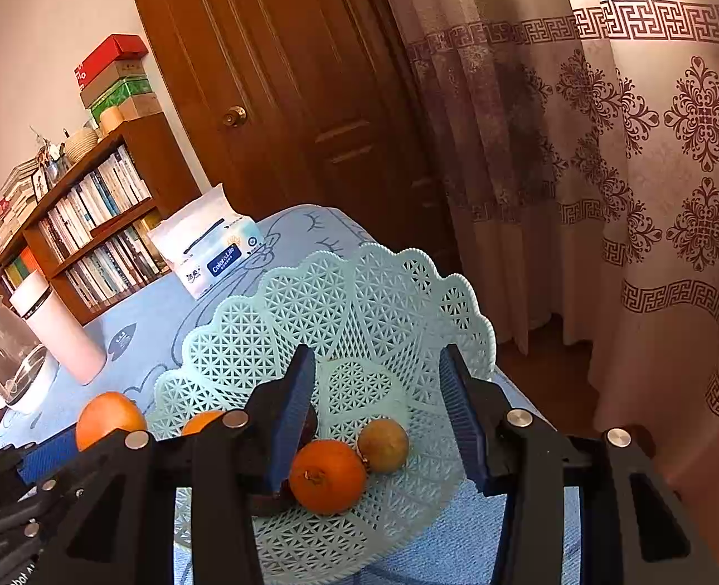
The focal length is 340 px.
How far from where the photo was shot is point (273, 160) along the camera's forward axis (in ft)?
3.485

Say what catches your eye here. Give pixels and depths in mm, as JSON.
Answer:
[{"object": "dull round brownish fruit", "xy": [383, 444], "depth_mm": 152}]

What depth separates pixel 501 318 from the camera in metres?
0.930

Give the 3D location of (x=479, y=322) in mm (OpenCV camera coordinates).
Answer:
(54, 14, 149)

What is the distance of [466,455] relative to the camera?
0.080 metres

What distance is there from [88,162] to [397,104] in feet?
3.410

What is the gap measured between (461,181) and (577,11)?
1.703 ft

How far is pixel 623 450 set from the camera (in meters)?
0.058

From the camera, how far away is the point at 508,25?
1.542 ft

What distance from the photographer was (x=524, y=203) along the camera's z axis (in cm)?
68.7

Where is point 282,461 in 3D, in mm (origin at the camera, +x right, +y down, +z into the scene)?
(-19, 42, 76)

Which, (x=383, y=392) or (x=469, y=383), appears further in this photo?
(x=383, y=392)

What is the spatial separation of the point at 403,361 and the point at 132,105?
3.716 feet

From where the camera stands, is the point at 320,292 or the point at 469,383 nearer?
the point at 469,383

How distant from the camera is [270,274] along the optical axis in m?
0.254

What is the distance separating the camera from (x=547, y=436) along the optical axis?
69 millimetres

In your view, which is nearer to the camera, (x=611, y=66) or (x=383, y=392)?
(x=383, y=392)

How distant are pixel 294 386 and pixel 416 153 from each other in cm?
109.4
